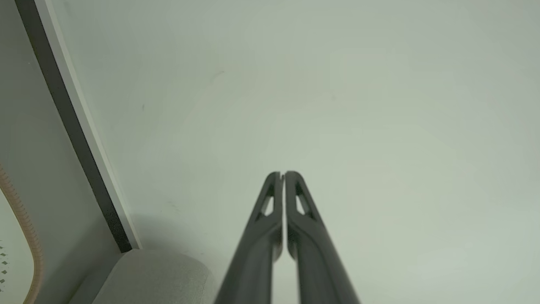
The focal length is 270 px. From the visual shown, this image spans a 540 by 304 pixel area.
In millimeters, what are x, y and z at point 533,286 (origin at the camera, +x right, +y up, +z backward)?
(920, -468, -853)

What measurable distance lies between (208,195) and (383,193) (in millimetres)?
466

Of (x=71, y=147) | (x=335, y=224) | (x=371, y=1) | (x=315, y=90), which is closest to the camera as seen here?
(x=371, y=1)

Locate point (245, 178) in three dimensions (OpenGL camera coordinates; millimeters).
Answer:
(-62, -67, -688)

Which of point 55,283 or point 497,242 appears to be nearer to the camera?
point 55,283

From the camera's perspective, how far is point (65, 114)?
1.995ft

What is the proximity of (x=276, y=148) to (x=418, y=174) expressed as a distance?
36.6 cm

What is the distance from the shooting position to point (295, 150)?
64.0cm

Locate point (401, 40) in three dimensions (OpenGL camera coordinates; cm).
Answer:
(25.5, 21.6, -51.1)

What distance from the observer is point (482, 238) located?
2.481 ft

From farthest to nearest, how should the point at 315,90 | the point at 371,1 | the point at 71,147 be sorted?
the point at 71,147 > the point at 315,90 > the point at 371,1

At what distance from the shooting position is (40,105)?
22.09 inches

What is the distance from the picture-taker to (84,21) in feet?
1.690

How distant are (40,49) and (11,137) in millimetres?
186

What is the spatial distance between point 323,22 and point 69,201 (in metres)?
0.701

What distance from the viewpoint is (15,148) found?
1.650 ft

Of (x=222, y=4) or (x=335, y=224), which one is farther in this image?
(x=335, y=224)

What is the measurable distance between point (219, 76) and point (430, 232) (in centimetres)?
72.2

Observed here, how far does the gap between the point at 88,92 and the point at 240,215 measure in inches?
18.52

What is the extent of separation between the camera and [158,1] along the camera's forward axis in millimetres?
495

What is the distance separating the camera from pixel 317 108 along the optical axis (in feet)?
1.926

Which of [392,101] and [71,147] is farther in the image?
[71,147]

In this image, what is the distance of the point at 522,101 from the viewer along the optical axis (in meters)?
0.554
